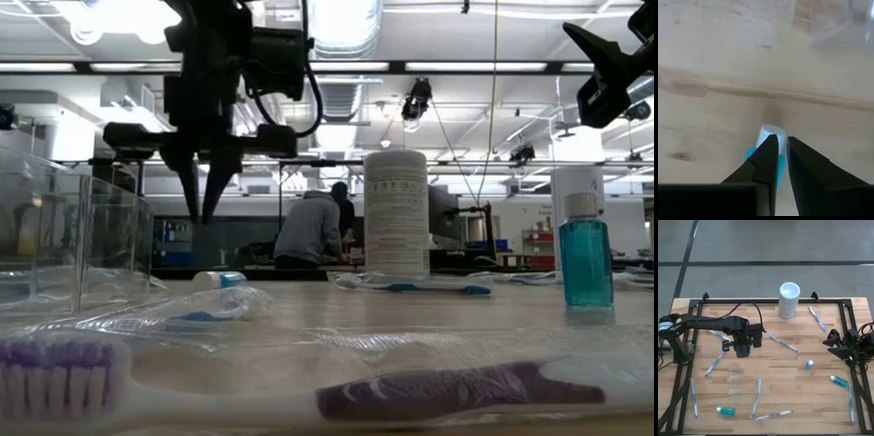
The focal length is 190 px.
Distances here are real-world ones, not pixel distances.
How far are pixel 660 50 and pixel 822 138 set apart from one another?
0.16 metres

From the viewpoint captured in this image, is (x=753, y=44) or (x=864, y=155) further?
(x=864, y=155)

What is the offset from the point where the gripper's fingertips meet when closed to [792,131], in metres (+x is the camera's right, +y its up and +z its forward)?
(0.015, -0.002, 0.071)

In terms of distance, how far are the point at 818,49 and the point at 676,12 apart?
4.79 inches

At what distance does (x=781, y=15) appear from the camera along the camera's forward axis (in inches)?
6.25

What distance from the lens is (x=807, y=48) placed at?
0.16 metres

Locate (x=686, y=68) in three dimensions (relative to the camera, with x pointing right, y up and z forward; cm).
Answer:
(-6.9, 3.4, 16.8)

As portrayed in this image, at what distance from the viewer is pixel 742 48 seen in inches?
6.47

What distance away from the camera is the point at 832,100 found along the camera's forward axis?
0.570ft

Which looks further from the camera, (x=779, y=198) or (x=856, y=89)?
(x=779, y=198)

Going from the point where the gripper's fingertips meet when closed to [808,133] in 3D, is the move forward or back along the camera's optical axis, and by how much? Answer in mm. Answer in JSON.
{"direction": "forward", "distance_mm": 71}

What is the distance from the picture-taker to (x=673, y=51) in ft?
0.54

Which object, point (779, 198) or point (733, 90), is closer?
point (733, 90)

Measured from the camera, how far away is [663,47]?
0.17 metres

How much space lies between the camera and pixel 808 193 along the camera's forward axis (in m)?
0.07

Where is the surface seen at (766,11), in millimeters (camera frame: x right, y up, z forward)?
(1, 78, 158)

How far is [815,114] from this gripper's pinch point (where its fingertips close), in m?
0.08

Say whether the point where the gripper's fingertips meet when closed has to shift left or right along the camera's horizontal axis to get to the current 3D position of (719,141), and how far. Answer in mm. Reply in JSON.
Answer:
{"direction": "left", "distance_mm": 54}

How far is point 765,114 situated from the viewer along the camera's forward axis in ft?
0.58

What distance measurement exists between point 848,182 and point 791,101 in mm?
119

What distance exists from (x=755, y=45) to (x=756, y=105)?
51 millimetres

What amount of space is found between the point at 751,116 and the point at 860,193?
5.61 inches

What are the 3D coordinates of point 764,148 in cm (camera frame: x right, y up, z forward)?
(-0.1, -1.8, 8.8)

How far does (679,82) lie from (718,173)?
9.3cm

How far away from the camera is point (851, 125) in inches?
7.03
